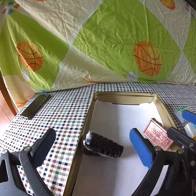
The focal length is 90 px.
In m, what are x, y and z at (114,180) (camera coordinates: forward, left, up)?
(0.107, -0.031, -0.137)

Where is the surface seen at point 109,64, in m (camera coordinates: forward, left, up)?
(0.358, -0.047, 0.137)

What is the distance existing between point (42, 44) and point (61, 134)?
34.6cm

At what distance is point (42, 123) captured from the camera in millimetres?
241

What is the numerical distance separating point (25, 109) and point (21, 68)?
20.1 cm

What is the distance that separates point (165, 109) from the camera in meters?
0.183

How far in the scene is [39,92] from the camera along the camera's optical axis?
40.4cm

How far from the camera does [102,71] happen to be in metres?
0.384

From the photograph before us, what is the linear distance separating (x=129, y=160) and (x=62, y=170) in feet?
0.430

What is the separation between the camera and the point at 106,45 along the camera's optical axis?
30.3cm

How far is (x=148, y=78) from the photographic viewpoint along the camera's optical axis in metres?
0.391

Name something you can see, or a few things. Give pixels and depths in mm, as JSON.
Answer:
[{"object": "checked tablecloth", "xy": [65, 108], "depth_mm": 297}, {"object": "tin tray", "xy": [163, 108], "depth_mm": 193}]

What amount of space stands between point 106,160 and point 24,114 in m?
0.330

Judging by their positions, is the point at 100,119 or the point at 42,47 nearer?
the point at 100,119

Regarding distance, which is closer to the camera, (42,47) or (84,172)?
(84,172)

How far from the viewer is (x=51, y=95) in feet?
1.272

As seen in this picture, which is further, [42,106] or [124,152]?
[42,106]

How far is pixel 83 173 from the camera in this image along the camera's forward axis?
12.0 cm
